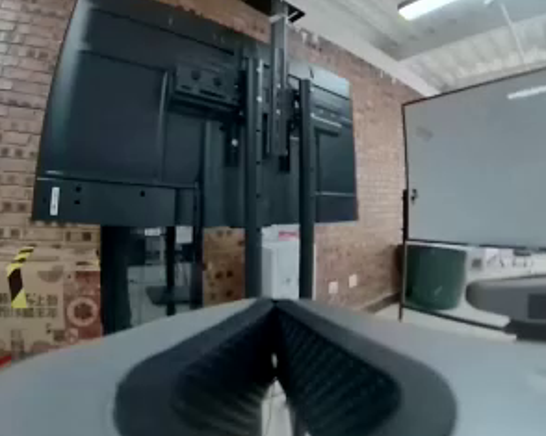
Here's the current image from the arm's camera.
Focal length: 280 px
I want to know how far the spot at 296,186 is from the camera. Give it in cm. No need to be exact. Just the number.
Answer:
95
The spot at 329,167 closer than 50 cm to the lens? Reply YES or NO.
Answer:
NO
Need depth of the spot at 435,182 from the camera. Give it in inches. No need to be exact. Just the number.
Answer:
61
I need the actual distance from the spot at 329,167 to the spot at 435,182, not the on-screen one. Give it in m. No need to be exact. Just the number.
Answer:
0.86
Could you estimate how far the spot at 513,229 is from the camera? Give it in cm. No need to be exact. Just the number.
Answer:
120
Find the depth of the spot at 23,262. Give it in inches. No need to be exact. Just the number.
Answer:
29
